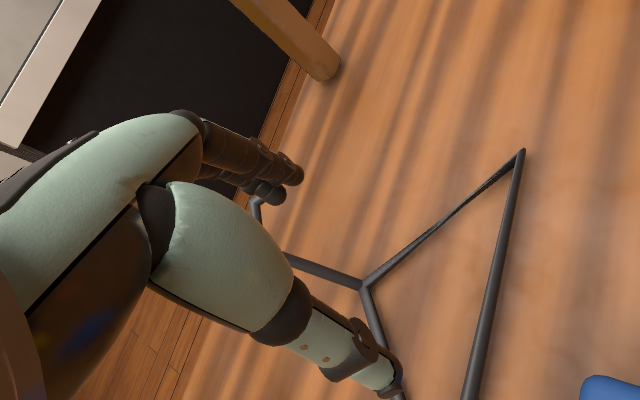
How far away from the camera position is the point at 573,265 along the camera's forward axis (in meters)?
0.225

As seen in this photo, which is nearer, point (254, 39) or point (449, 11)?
point (449, 11)

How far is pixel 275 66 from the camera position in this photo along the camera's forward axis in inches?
88.62

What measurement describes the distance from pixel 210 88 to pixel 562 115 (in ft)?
6.344

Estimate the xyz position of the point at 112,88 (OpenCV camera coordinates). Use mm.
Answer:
(-917, -493, 1641)

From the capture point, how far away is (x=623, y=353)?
19.5 centimetres

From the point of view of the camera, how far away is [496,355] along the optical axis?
233mm

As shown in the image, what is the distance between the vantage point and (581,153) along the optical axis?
0.808 ft

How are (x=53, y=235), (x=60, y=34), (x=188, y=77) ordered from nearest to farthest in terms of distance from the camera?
(x=53, y=235)
(x=60, y=34)
(x=188, y=77)

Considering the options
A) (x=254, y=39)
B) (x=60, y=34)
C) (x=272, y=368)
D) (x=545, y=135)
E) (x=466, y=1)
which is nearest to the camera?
(x=545, y=135)

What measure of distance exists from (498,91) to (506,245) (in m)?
0.135

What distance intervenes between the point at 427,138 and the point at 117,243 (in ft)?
1.011

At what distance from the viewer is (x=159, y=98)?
1785 mm

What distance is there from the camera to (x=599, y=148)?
241 millimetres

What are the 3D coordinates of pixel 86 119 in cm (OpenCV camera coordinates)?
(-99.3, -34.2, 158.0)

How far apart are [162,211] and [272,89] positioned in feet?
7.505

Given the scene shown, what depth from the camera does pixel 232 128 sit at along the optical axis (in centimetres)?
207.2

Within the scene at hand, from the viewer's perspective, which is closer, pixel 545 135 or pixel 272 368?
pixel 545 135

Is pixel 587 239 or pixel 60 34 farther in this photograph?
pixel 60 34

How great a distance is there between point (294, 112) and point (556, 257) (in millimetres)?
355

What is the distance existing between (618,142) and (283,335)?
10.02 inches

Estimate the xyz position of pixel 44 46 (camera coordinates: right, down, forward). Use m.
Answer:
(-1.033, -0.576, 1.393)

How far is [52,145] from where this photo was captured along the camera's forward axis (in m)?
1.503
